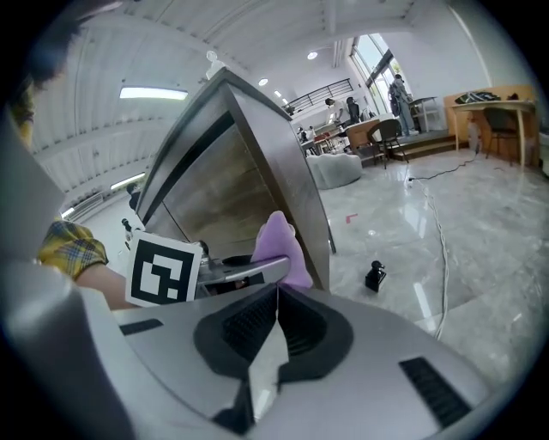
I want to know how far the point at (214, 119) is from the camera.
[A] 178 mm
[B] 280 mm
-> A
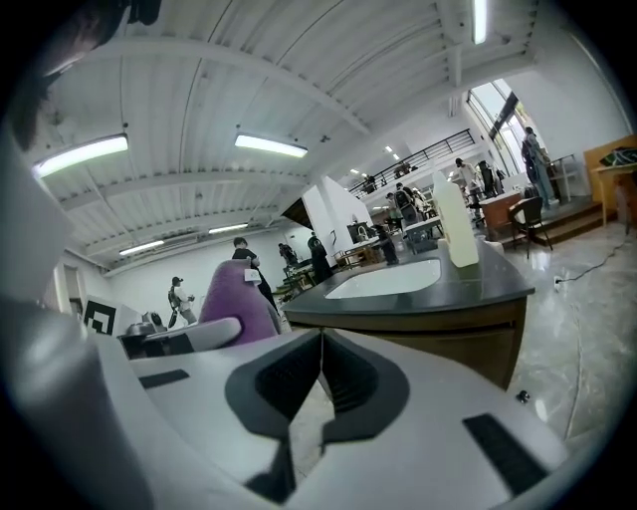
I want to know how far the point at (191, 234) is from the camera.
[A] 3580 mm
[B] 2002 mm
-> A
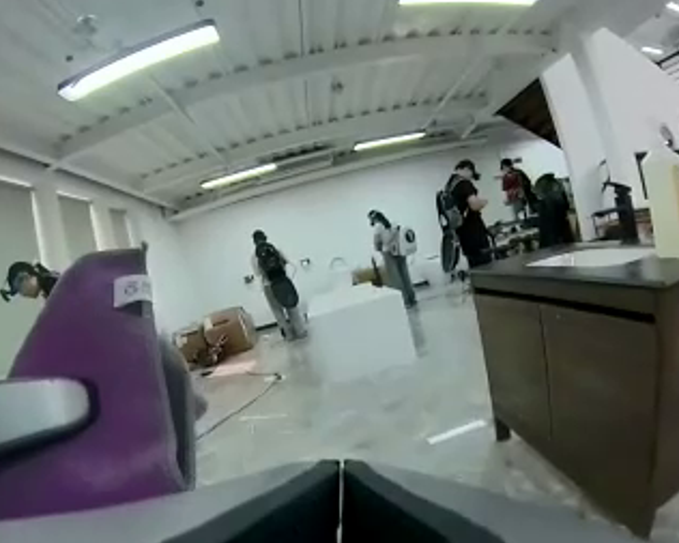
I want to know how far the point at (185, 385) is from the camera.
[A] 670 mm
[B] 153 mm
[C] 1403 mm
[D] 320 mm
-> B
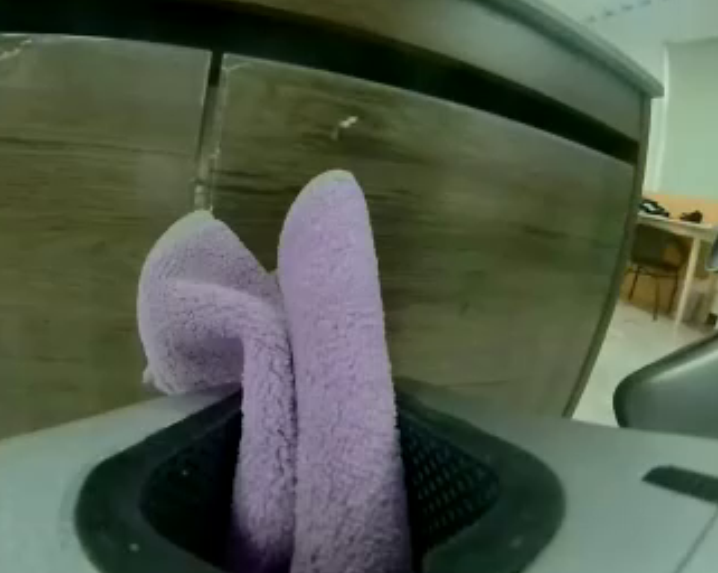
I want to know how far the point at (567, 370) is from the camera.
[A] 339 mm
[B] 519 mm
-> A
